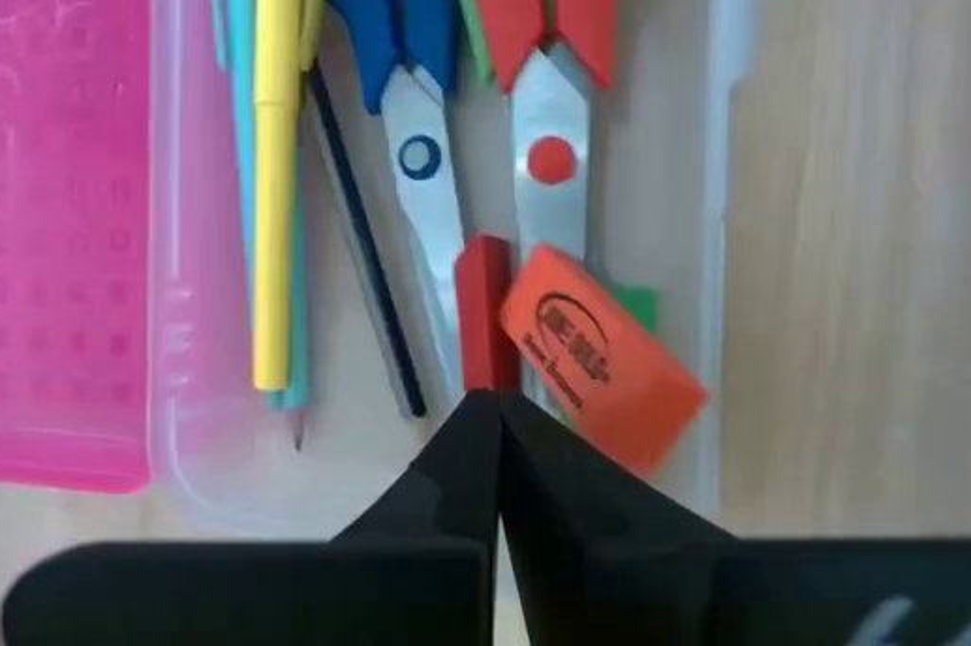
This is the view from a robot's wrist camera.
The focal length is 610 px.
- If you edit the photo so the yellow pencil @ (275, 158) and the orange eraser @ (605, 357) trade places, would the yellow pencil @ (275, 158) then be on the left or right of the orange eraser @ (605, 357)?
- right
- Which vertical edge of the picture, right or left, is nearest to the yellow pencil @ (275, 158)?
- left
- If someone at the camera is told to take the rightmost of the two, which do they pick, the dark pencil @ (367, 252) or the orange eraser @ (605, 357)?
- the orange eraser
